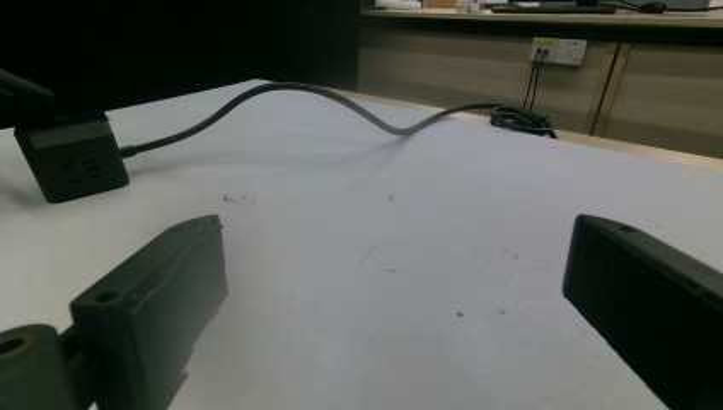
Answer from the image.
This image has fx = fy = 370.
Prompt: Find which of pixel [452, 38] and the black power-socket cube lies farther from the camera. Format: JSON
Response: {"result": "pixel [452, 38]"}

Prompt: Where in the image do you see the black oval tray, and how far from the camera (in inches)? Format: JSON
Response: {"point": null, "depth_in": null}

